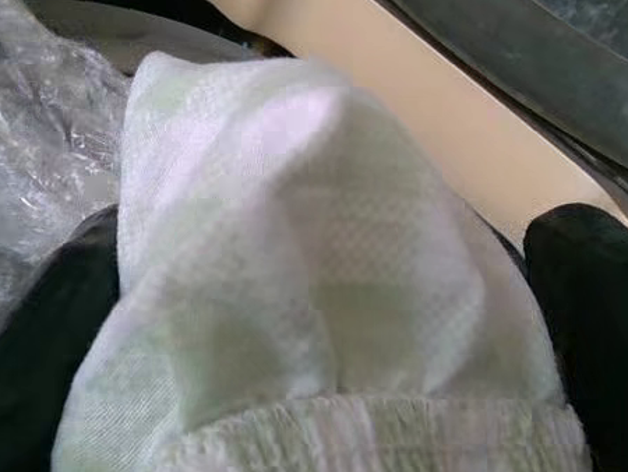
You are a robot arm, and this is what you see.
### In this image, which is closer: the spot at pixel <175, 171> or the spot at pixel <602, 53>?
the spot at pixel <175, 171>

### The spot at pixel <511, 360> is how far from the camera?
around 2.5 in

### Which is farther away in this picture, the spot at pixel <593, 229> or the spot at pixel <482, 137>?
the spot at pixel <482, 137>

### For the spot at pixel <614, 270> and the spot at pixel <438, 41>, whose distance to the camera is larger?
the spot at pixel <438, 41>

